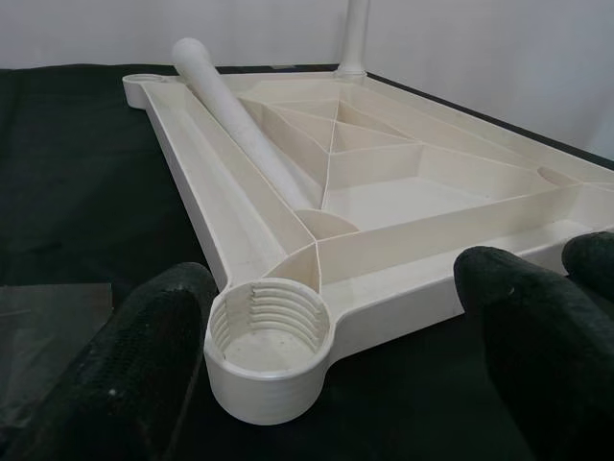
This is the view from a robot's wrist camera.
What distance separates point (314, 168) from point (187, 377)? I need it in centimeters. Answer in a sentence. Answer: In the real scene, point (314, 168) and point (187, 377) are separated by 25.8 cm, point to point.
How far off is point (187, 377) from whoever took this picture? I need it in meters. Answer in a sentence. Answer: From the lens, point (187, 377) is about 0.079 m away.
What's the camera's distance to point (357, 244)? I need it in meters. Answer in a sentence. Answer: The camera is separated from point (357, 244) by 0.195 m.
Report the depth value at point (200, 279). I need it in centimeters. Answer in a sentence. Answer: In camera coordinates, point (200, 279) has a depth of 9.1 cm.
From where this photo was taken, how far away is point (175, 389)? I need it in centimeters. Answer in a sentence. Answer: Measured from the camera, point (175, 389) is 7.3 cm away.
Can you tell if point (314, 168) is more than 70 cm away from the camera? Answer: No
